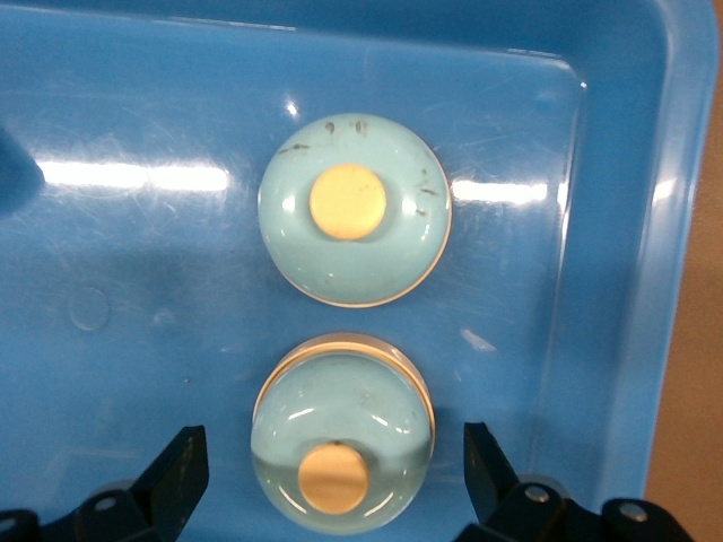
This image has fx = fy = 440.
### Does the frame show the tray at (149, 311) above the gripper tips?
yes

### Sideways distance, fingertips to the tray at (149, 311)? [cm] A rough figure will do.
7 to the left

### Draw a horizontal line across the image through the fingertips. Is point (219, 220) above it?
yes

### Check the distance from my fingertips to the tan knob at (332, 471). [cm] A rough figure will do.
4

